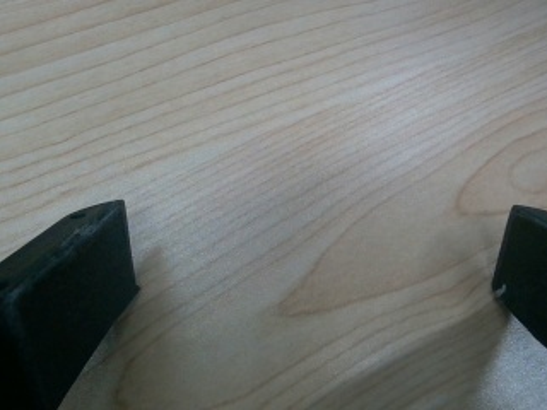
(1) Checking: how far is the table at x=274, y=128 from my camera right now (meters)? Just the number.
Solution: 0.117
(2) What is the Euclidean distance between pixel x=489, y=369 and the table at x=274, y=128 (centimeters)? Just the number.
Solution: 8.8
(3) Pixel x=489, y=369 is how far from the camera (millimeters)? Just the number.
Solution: 89
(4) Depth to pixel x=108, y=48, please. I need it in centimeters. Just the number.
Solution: 13.1
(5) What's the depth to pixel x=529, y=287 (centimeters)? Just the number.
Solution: 7.6
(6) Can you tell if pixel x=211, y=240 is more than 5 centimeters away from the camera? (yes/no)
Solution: Yes.
